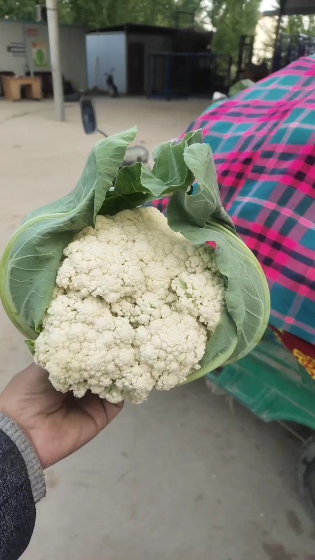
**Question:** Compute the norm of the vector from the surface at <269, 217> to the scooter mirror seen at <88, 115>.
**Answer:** 108 centimeters

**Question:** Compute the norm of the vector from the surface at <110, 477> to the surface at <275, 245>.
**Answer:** 96 centimeters

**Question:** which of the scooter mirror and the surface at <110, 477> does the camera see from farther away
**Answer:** the scooter mirror

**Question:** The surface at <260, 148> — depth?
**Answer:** 184 centimeters

